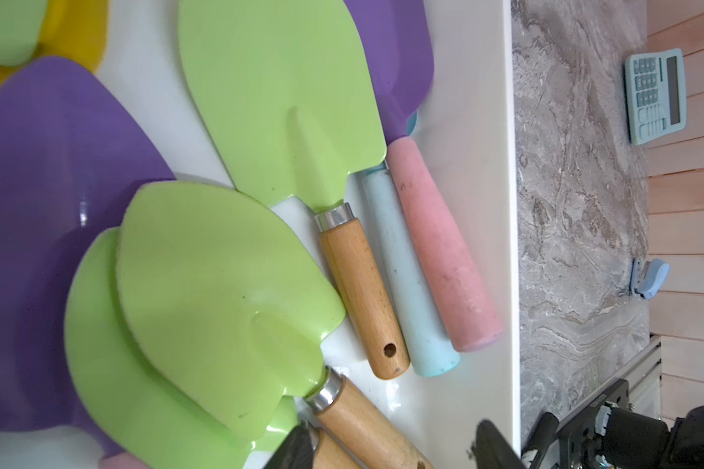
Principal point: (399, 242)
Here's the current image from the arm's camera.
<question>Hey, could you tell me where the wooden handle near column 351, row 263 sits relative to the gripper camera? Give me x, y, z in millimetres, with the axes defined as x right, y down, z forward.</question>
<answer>(-20, 5, 155)</answer>
